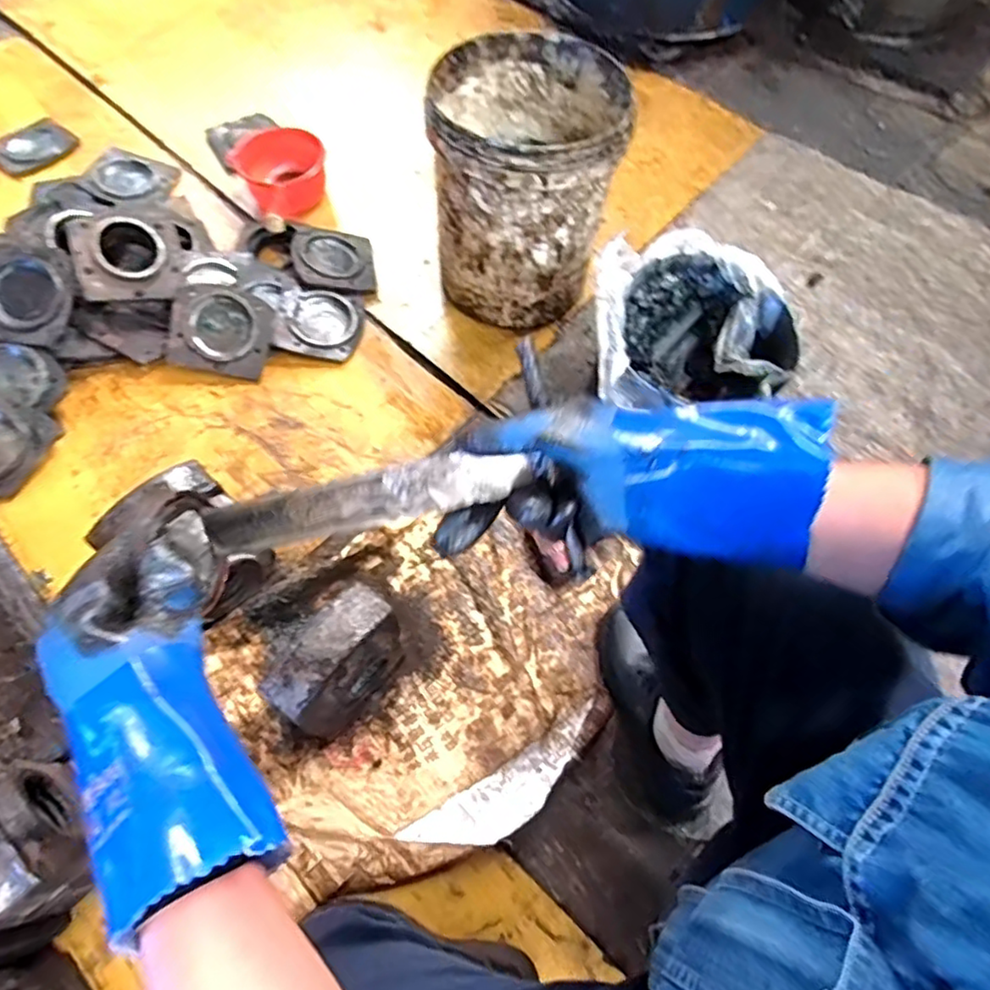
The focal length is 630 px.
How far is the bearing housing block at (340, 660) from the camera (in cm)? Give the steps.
Opposite edges: (384, 598), (285, 718)
Actual span ≈ 17.6 cm
Span in pixels = √((384 − 285)² + (718 − 598)²) = 156 px
Distance from the camera = focal length × actual span ÷ span in pixels = 630 × 17.6 ÷ 156 = 71.1 cm
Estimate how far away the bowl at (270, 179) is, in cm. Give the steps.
Opposite edges: (227, 160), (324, 160)
Actual span ≈ 17.7 cm
Span in pixels = 324 − 227 = 97 px
Distance from the camera = focal length × actual span ÷ span in pixels = 630 × 17.7 ÷ 97 = 115.0 cm
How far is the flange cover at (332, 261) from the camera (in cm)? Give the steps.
Opposite edges: (288, 252), (374, 267)
Actual span ≈ 14.6 cm
Span in pixels = √((374 − 288)² + (267 − 252)²) = 87 px
Distance from the camera = focal length × actual span ÷ span in pixels = 630 × 14.6 ÷ 87 = 105.7 cm
